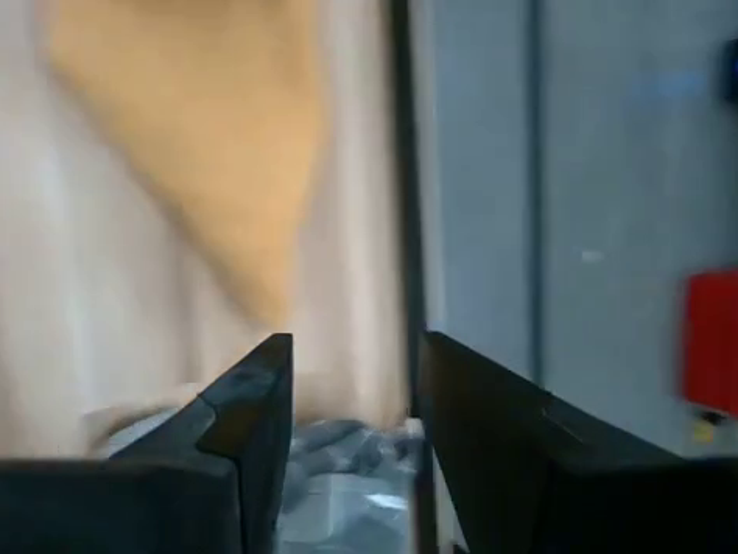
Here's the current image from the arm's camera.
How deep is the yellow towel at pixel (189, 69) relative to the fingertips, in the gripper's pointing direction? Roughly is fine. 11 in
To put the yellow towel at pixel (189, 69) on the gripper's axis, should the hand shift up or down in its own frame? up
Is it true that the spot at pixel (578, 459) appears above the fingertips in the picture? no
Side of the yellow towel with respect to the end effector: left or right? left
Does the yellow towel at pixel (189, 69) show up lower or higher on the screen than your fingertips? higher
